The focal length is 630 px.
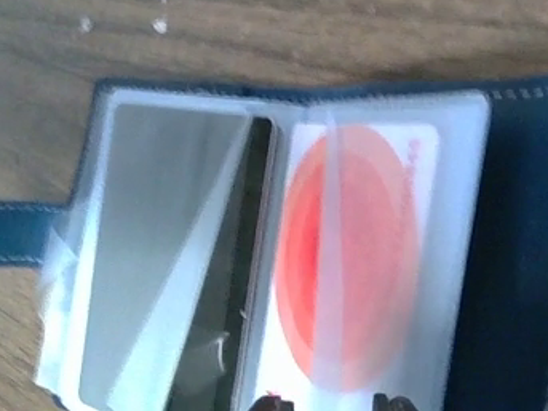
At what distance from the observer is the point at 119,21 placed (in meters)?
0.20

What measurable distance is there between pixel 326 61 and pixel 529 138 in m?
0.07

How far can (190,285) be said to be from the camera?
0.16 meters

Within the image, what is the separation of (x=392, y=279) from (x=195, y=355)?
0.07 metres

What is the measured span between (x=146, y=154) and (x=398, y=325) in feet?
0.30

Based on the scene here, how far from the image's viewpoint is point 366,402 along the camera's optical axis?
111 millimetres

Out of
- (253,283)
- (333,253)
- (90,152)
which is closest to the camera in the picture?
(333,253)

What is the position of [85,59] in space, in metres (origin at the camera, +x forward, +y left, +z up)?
(0.205, 0.060, 0.047)

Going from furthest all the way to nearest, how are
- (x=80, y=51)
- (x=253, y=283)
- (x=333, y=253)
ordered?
(x=80, y=51) → (x=253, y=283) → (x=333, y=253)

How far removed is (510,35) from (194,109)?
0.08 metres

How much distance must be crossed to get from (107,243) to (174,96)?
45mm

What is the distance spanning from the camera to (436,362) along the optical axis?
3.86 inches

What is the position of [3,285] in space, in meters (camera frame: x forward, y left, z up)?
(0.224, 0.093, -0.028)

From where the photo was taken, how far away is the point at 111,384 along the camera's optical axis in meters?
0.17

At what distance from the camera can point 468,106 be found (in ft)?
0.32

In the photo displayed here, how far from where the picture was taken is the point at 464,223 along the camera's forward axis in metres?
0.10

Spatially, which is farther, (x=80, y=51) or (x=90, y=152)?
(x=80, y=51)

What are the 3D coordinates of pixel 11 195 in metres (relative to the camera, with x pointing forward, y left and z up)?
(0.223, 0.090, 0.003)

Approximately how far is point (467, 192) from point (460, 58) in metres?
0.05

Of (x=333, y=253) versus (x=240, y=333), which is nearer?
(x=333, y=253)

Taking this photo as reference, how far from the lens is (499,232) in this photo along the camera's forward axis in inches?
3.99

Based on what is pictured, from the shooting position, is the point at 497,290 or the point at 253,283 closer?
the point at 497,290

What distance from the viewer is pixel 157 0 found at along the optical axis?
7.41 inches
